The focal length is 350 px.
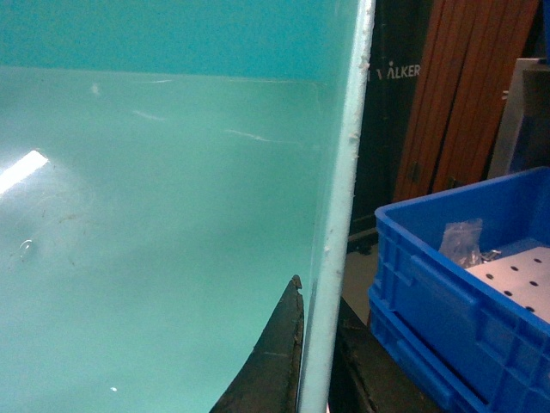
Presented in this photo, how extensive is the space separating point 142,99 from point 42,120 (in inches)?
2.18

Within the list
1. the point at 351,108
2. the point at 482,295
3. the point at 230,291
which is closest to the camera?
the point at 351,108

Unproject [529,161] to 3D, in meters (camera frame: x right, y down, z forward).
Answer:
(0.492, -0.103, 0.677)

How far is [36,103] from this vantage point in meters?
0.19

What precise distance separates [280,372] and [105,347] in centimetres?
12.7

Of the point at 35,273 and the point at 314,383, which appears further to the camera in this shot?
the point at 35,273

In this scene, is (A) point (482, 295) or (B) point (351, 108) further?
(A) point (482, 295)

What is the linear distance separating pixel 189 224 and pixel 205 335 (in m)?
0.06

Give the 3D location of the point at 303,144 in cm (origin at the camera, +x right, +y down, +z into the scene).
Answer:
(1.2, -3.6, 17.7)

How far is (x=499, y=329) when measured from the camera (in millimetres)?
365

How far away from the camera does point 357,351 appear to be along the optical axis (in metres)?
0.07

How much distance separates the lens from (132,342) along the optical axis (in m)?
0.16

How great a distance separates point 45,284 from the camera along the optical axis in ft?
0.55

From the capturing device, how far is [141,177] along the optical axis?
0.18m

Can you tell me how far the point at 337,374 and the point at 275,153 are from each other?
12.2 centimetres

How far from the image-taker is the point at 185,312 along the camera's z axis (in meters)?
0.16

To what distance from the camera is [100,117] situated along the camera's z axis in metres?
0.19
